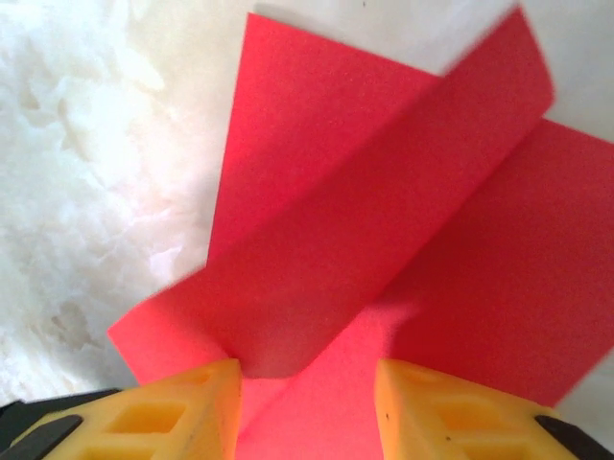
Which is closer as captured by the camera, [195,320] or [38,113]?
[195,320]

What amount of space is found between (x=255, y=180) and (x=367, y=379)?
5.3cm

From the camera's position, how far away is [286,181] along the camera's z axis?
82 millimetres

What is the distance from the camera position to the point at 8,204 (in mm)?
179

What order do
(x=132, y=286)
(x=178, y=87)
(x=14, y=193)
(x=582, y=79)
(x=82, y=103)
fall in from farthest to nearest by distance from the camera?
(x=14, y=193) → (x=132, y=286) → (x=82, y=103) → (x=178, y=87) → (x=582, y=79)

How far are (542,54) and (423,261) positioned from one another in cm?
3.9

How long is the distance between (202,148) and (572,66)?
0.083 metres

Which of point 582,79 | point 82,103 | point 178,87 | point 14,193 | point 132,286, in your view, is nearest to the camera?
point 582,79

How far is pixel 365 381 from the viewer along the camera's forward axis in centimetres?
8.8

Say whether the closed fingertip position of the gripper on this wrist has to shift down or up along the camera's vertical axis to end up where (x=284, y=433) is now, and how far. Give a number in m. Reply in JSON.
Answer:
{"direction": "down", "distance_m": 0.020}

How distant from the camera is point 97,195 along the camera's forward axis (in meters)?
0.138

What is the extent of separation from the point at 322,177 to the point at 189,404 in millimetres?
50

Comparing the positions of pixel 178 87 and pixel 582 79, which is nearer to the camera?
pixel 582 79

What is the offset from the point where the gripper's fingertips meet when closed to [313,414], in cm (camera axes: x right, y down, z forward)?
(0.1, 1.2, 0.4)

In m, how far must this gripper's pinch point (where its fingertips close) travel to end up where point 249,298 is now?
0.024

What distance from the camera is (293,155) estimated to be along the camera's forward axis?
0.263 feet

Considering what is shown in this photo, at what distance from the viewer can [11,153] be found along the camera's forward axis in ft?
0.525

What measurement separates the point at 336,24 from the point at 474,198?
0.142 feet

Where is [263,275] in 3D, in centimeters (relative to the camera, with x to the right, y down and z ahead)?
(-1.1, 1.0, 9.1)

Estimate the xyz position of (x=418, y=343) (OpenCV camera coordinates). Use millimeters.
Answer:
(23, 23, 78)

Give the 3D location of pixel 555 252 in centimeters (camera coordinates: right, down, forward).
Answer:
(4.1, 0.3, 6.2)

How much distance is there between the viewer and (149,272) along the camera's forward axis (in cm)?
13.7

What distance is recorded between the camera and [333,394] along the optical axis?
9.3 centimetres

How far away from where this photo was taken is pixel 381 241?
75 mm

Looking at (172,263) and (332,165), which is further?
(172,263)

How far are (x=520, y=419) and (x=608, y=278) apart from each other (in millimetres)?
27

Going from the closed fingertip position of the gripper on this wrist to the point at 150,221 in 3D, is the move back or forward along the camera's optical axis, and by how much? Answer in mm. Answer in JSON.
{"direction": "forward", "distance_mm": 33}
